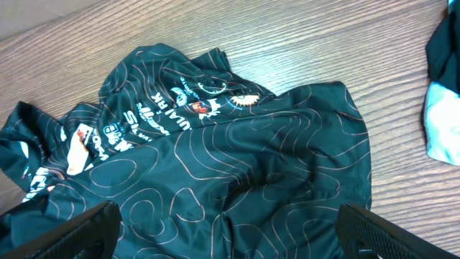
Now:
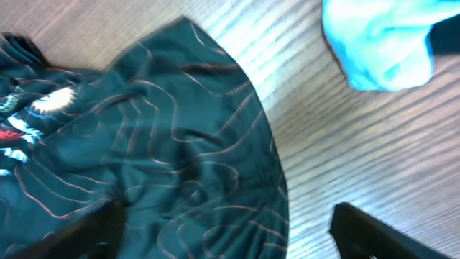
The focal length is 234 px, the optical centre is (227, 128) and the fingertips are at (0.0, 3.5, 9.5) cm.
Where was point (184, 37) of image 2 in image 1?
[338, 93]
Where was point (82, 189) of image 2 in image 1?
[228, 164]
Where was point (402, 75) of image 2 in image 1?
out of view
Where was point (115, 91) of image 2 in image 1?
[287, 109]
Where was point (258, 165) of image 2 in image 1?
[355, 185]
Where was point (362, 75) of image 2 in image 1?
[443, 151]
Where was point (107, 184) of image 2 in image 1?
[249, 166]
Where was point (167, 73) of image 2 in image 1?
[321, 109]
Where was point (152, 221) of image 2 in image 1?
[281, 199]
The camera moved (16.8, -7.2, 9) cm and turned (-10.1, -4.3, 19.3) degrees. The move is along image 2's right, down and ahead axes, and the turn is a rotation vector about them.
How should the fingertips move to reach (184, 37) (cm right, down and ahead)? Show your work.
Match in image 1: (338, 93)
Lens distortion: small
Corrected for the turn = (338, 93) rotated by (10.1, 4.3, -19.3) degrees = (340, 6)
Disparity in x = 340 - 184 = 156 px
Pixels from centre = 340 - 227 = 113 px
Depth = (focal length * move right - pixels from centre * move ahead) / disparity = (234 * 16.8 - 113 * 9) / 156 = (3931.2 - 1017) / 156 = 2914.2 / 156 = 18.7 cm
Right of the camera = (x - centre x) * depth / focal length = (184 - 227) * 18.7 / 234 = -3.4 cm
Down from the camera = (y - centre y) * depth / focal length = (37 - 128) * 18.7 / 234 = -7.3 cm
From the fingertips = (right, down, depth) - fingertips = (-3.4, -7.3, 18.7) - (0.0, 3.5, 9.5) = (-3.4, -10.8, 9.2) cm
Between the fingers? no
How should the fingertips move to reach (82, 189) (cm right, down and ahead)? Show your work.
Match in image 1: (228, 164)
Lens distortion: small
Corrected for the turn = (228, 164) rotated by (10.1, 4.3, -19.3) degrees = (250, 118)
Disparity in x = 250 - 82 = 168 px
Pixels from centre = 250 - 227 = 23 px
Depth = (focal length * move right - pixels from centre * move ahead) / disparity = (234 * 16.8 - 23 * 9) / 168 = (3931.2 - 207) / 168 = 3724.2 / 168 = 22.2 cm
Right of the camera: about -14.0 cm
Down from the camera: about 5.8 cm
From the fingertips = (right, down, depth) - fingertips = (-14.0, 5.8, 22.2) - (0.0, 3.5, 9.5) = (-14.0, 2.3, 12.7) cm
Between the fingers? no
